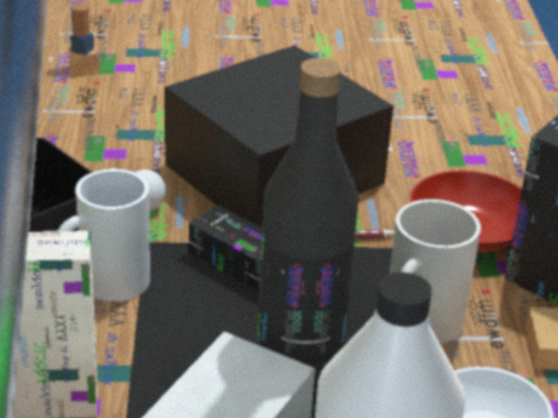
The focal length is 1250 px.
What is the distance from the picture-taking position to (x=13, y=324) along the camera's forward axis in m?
0.652

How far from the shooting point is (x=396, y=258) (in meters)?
1.117

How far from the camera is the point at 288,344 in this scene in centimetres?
104.0

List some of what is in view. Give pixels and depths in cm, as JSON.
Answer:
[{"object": "bowl", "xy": [501, 414], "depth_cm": 106.3}]

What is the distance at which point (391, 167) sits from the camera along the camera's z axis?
4.559ft

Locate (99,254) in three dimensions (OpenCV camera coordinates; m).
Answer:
(-0.165, 0.042, 1.142)

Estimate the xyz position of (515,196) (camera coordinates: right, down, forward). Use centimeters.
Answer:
(24.7, -1.3, 130.6)

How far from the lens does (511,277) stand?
3.998ft

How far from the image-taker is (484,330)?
116.2 centimetres

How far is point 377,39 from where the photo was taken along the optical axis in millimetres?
1651

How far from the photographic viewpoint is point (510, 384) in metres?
1.065
